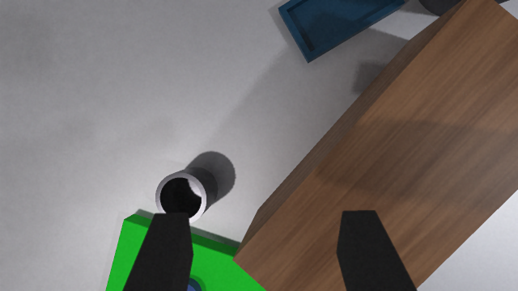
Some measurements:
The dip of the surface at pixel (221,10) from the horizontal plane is 0°.
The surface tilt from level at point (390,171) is 0°.
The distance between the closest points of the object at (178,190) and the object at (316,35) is 0.101 metres.
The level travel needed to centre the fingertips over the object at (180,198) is 0.068 metres.
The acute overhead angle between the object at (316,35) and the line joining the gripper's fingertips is 29°.
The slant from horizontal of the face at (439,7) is 83°.
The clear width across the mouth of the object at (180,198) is 0.027 metres.
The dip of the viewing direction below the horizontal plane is 82°.
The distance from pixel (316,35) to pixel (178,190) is 0.143 metres.
